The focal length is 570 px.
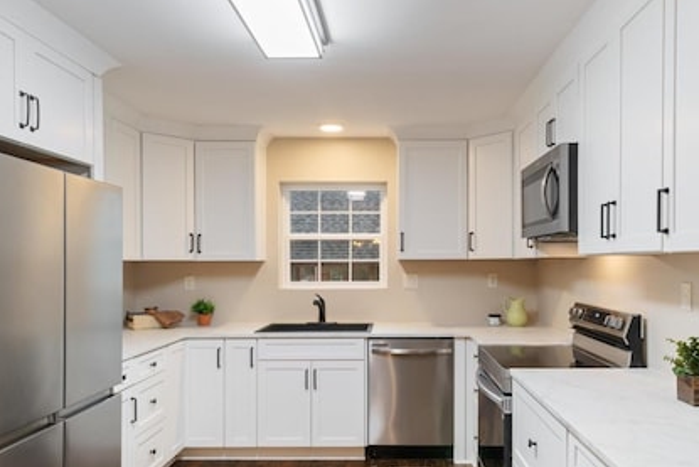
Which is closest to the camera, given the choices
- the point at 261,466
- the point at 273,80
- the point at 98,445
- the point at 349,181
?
the point at 98,445

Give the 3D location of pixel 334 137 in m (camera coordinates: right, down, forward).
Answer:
(-0.12, -0.76, 4.59)

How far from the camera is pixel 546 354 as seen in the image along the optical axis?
2.80 m

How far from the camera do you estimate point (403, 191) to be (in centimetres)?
420

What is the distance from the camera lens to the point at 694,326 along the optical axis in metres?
2.09

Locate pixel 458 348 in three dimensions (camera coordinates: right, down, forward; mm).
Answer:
(728, 763, 3732)

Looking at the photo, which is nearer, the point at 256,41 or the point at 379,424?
the point at 256,41

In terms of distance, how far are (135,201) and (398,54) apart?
7.03ft

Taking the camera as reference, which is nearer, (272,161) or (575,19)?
(575,19)

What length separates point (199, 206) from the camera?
165 inches

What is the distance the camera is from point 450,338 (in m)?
3.77

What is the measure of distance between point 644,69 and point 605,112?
343 millimetres

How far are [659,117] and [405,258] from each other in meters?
2.62

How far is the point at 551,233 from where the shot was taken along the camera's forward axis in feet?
8.63

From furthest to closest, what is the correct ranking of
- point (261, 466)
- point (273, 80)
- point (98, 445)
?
point (261, 466), point (273, 80), point (98, 445)

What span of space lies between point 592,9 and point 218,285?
328cm

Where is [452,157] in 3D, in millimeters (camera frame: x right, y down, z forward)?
(751, -547, 4174)

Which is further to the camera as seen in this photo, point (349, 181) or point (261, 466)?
point (349, 181)

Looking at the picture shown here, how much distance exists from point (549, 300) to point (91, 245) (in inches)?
120

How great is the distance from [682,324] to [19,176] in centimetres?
245

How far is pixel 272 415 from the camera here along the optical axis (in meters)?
3.81

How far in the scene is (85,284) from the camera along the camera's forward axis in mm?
2248

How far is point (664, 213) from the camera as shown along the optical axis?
1.67 m
